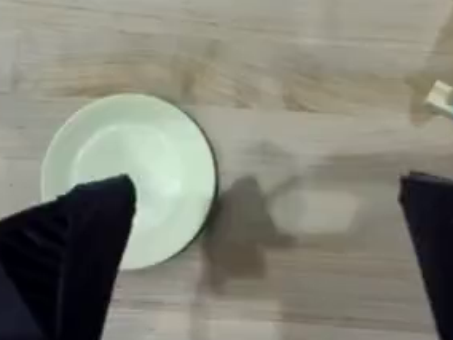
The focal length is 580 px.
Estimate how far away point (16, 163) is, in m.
0.39
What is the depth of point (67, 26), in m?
0.40
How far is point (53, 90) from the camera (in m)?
0.40
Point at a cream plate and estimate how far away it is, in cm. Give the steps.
Pixel: (126, 134)
Edges: (70, 116), (198, 231)
Apparent span = sqrt((198 - 70)^2 + (231 - 116)^2) = 172 px
Real span: about 11.7 cm
Distance = focal length * real span / apparent span = 580 * 11.7 / 172 = 39.5 cm
